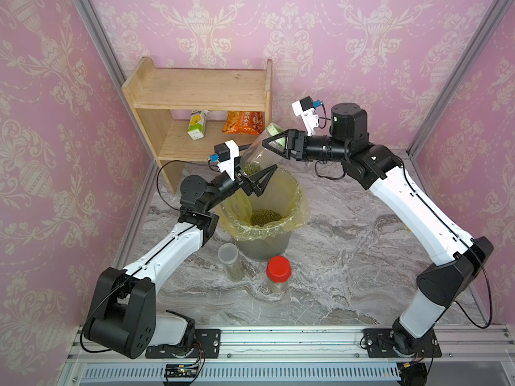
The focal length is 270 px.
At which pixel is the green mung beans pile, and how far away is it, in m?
(259, 217), 0.972 m
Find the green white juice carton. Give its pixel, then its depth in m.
(198, 118), 0.971 m
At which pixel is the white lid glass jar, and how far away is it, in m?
(228, 253), 0.742 m
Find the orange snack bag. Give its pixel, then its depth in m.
(235, 122), 0.972 m
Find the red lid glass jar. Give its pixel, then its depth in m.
(279, 269), 0.761 m
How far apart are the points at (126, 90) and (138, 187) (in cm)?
52.5
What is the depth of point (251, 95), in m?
0.78
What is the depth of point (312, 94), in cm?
103.3
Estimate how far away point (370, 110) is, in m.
1.09
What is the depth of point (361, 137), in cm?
53.6
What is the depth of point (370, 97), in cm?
104.5
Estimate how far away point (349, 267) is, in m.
0.90
